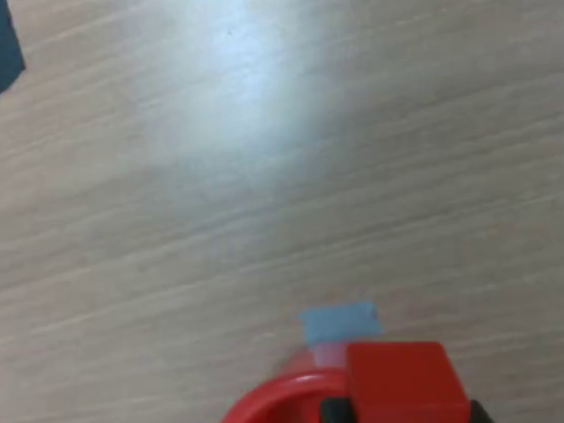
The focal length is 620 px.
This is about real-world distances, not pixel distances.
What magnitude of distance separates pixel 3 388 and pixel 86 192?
10.7cm

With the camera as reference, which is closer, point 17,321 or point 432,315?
point 432,315

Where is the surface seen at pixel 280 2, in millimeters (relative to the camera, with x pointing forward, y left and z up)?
(271, 1, 90)

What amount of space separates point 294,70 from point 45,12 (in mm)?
120

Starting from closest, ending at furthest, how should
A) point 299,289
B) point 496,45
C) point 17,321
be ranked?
point 496,45 < point 299,289 < point 17,321

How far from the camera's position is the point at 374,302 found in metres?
0.273

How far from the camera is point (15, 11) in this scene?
0.958ft

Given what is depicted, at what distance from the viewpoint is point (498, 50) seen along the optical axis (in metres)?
0.258

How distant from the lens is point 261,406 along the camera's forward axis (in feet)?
0.679

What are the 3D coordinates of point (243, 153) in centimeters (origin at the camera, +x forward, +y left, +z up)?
(27.9, 1.7, 2.6)

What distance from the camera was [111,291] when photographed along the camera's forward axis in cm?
29.4

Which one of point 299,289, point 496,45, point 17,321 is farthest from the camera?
point 17,321

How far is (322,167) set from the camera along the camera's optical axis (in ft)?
0.897

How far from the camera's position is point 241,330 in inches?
11.19

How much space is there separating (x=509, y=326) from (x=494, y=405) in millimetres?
35

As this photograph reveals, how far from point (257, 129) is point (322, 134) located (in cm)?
2.9

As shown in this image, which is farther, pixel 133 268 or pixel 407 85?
pixel 133 268

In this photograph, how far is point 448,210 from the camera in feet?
0.870

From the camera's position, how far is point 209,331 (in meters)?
0.287

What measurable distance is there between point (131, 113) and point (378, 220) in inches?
4.84

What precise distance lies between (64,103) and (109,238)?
6.6 centimetres

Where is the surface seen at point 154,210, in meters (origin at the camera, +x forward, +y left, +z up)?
(0.287, 0.059, 0.000)

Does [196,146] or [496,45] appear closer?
[496,45]
